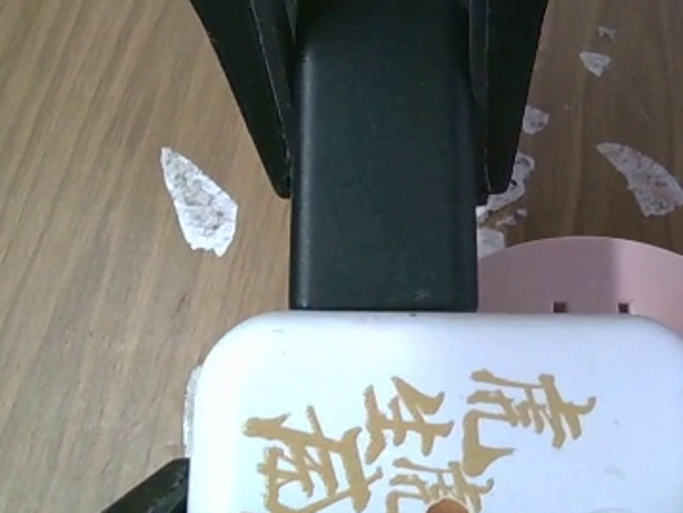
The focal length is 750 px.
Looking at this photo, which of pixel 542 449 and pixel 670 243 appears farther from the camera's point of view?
pixel 670 243

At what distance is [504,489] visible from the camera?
73mm

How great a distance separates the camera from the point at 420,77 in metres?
0.105

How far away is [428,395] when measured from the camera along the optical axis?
0.250 ft

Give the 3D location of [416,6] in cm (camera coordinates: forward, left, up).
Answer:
(10.7, -1.1, 3.6)

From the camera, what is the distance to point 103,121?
22.2 centimetres

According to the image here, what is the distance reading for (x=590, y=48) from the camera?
0.684ft

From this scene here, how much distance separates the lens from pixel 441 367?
0.077 m

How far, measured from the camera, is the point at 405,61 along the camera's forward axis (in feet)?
0.346

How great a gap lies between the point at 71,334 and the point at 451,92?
132 mm

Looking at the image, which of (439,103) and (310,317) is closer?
(310,317)

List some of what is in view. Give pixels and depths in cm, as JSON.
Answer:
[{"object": "cube", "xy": [449, 506], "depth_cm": 7.3}]

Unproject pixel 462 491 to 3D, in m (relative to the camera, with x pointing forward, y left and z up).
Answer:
(0.074, -0.012, -0.023)

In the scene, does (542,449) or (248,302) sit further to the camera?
(248,302)

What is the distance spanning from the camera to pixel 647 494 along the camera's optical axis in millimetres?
71

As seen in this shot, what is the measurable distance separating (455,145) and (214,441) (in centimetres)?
5.0

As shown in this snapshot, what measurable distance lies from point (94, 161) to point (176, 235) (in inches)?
1.38

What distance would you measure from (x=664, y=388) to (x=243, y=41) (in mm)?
70
